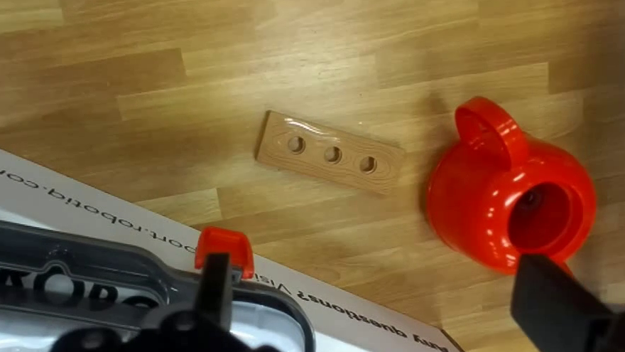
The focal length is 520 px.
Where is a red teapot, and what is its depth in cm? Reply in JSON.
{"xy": [490, 198], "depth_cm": 36.6}
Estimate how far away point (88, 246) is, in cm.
26.2
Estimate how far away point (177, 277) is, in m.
0.270
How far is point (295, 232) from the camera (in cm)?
43.0
